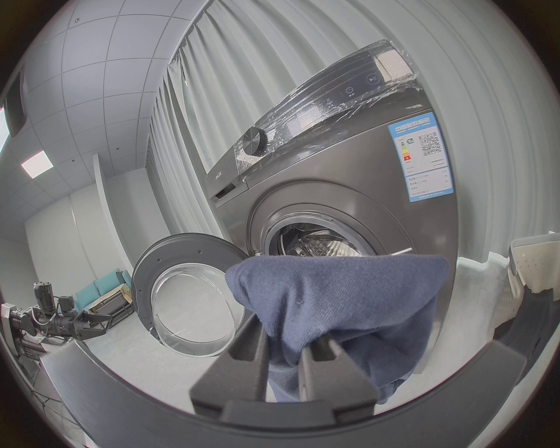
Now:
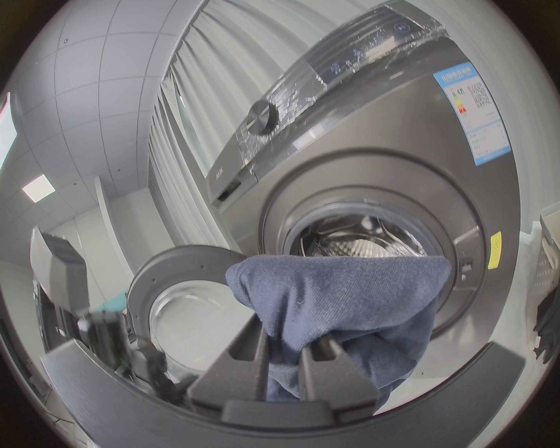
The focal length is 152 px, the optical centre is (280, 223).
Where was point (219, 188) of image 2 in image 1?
[217, 187]
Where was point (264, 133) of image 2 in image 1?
[255, 154]
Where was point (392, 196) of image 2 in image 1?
[343, 215]
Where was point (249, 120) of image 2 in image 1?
[244, 139]
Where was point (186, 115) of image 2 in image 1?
[190, 102]
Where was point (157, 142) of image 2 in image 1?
[159, 125]
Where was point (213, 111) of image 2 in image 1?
[216, 103]
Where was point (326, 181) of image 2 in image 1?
[298, 197]
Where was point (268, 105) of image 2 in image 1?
[259, 132]
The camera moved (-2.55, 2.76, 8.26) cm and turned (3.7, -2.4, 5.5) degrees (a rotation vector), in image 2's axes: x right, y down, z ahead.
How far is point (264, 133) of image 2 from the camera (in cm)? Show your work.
Same point in image 1: (255, 154)
Lens distortion: too large to triangulate
Depth: about 21.9 cm
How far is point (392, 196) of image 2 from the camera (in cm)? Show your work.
Same point in image 1: (343, 215)
Lens distortion: too large to triangulate
Depth: about 17.2 cm
